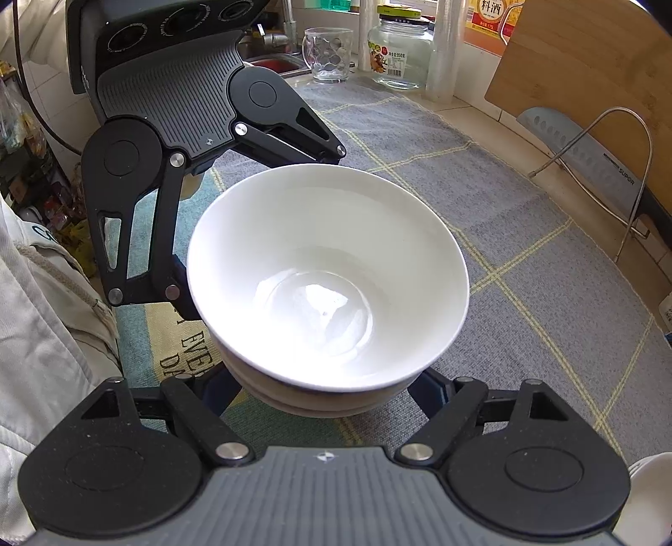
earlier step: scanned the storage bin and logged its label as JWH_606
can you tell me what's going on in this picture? black robot grippers are holding a small stack of white bowls above a cloth-covered counter, with glass jars, a mug and a knife in the background.
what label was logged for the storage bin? JWH_606
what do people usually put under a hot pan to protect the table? a trivet
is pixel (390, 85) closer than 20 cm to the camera No
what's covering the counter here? it's covered with a grey cloth that has yellow checked lines.
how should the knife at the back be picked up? by the handle, keeping clear of the blade
